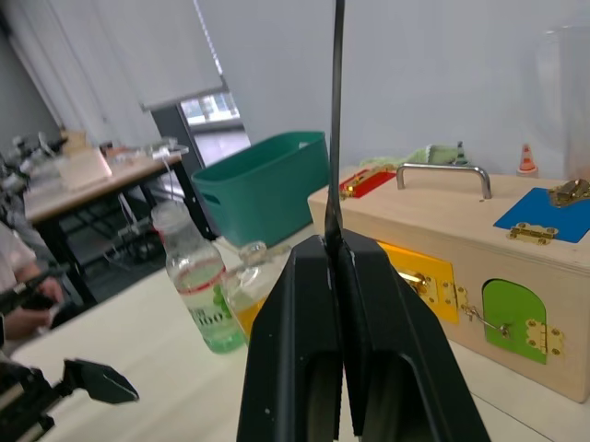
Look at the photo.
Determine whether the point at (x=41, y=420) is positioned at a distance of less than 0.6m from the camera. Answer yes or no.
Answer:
Yes.
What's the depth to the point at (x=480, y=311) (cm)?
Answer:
31.0cm.
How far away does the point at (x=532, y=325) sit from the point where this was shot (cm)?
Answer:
It's roughly 27.3cm from the lens.
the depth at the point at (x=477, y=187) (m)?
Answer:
The camera is 0.358m from the point at (x=477, y=187).
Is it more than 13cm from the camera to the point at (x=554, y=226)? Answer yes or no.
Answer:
Yes.
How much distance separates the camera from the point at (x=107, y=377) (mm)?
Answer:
293mm or so.
